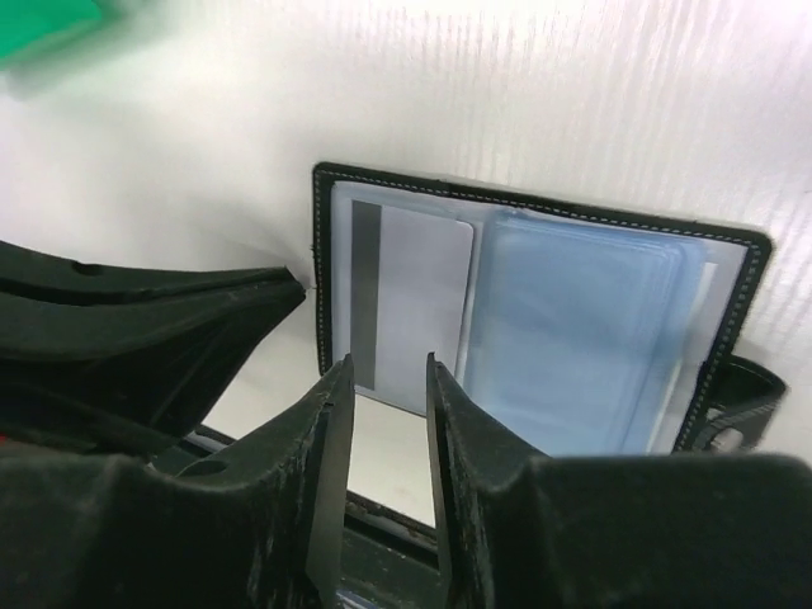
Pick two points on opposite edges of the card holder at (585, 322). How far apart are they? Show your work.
Physical size: about 15.8 cm
Opposite edges: (317, 289), (730, 355)
Size in pixels = sqrt((730 - 317)^2 + (355 - 289)^2) = 418 px
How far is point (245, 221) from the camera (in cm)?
22.4
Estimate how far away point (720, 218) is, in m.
0.15
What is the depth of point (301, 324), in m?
0.24
